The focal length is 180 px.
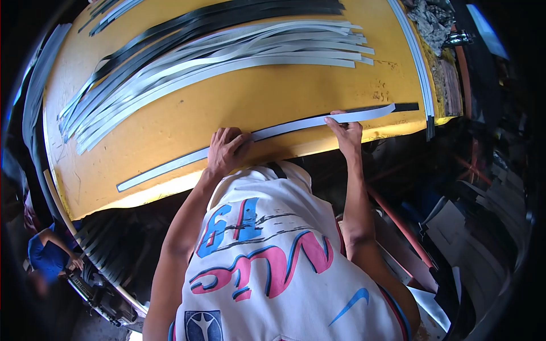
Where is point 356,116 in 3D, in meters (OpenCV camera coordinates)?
(0.210, -0.157, 0.370)

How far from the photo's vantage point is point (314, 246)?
224 mm

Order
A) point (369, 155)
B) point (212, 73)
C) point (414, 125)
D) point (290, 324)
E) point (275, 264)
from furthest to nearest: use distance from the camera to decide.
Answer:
point (369, 155), point (414, 125), point (212, 73), point (275, 264), point (290, 324)

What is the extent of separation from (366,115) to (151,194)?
695 millimetres

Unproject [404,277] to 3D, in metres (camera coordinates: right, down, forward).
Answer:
(1.086, 0.781, 0.927)

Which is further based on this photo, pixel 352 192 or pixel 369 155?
pixel 369 155

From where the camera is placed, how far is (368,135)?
20.56 inches

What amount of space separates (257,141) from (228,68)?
0.22 m

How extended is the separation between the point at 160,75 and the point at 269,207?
1.513 ft

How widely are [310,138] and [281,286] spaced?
396mm

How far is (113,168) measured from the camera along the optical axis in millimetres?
436

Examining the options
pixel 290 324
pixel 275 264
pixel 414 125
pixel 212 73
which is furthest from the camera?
pixel 414 125

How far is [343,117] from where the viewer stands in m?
0.39

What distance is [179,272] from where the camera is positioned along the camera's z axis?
0.26 m

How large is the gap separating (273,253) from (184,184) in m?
0.42

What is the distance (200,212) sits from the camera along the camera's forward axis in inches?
15.51

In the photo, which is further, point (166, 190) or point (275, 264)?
point (166, 190)

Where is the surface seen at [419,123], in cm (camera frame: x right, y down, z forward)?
(60.8, -22.9, 48.5)

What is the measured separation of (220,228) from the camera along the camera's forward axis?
29.1 cm

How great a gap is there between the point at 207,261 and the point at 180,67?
0.47 metres

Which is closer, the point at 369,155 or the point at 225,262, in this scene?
the point at 225,262

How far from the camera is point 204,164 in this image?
0.47 meters

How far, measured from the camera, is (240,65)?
0.39 meters
